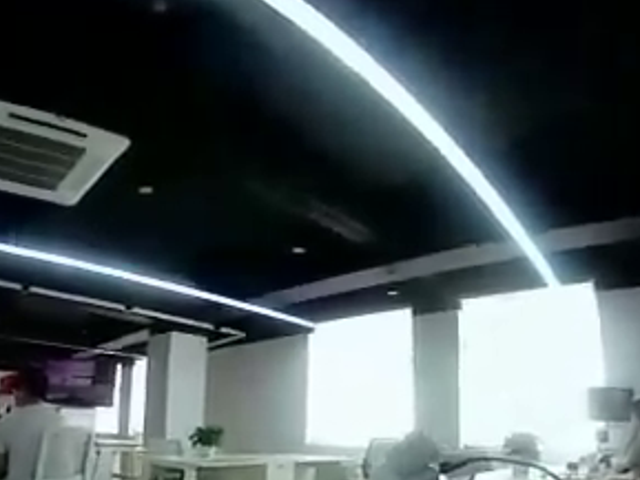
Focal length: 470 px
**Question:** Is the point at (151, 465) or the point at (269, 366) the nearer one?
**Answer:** The point at (151, 465) is nearer.

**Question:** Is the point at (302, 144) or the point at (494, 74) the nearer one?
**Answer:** The point at (494, 74) is nearer.

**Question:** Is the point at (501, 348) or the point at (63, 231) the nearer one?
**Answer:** The point at (63, 231) is nearer.

